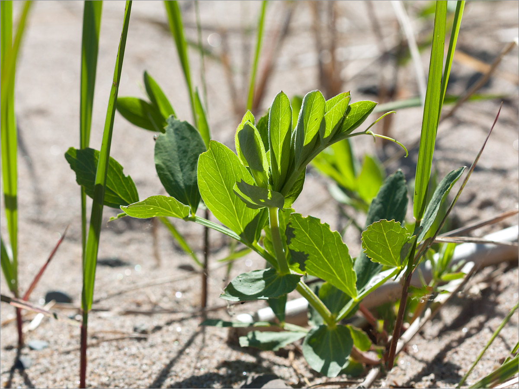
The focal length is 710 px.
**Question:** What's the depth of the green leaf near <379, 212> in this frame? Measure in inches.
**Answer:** 10.6

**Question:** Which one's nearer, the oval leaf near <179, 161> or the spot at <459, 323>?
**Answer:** oval leaf near <179, 161>

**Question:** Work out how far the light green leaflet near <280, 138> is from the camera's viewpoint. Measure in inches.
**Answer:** 8.5

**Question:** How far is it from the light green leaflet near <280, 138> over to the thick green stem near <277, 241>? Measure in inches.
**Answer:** 1.4

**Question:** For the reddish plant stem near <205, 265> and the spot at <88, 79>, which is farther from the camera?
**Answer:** reddish plant stem near <205, 265>

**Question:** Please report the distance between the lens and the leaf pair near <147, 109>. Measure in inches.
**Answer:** 11.7

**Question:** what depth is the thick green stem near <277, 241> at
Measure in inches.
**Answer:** 9.1

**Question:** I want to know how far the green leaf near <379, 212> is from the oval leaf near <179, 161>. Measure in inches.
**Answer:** 3.1

